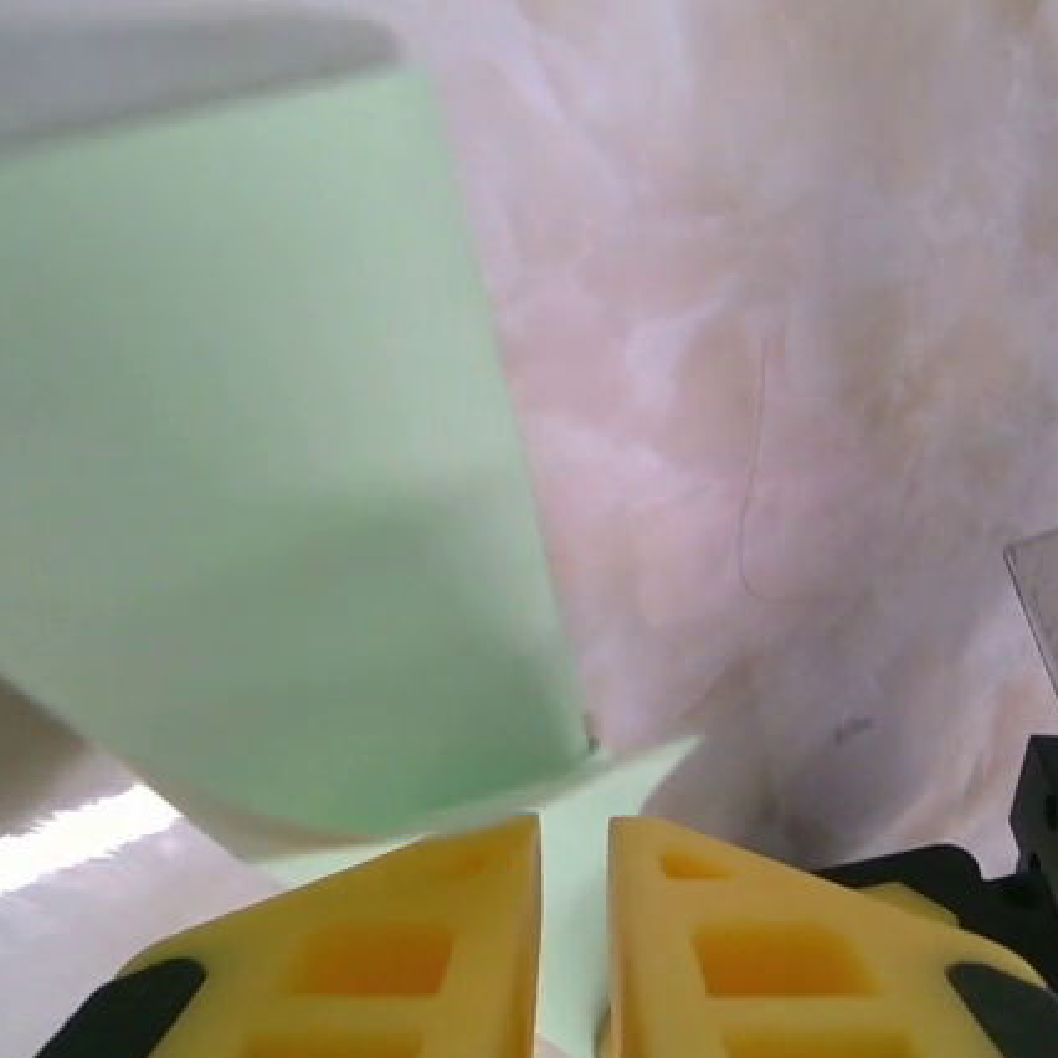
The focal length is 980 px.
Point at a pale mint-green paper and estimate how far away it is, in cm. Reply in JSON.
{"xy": [152, 411], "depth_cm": 9.7}
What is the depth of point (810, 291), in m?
0.167
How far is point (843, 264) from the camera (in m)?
0.171
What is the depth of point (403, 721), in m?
0.127
